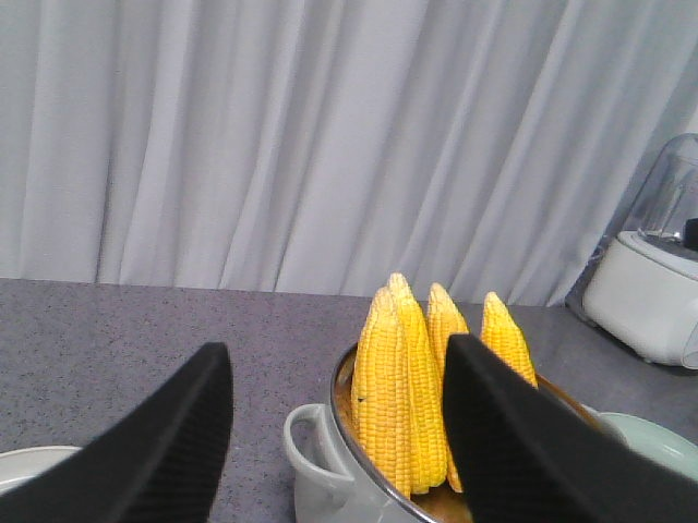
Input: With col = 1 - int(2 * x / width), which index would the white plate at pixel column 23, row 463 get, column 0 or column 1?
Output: column 1
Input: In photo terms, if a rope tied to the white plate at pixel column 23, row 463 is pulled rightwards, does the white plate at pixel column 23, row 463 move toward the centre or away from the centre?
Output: toward the centre
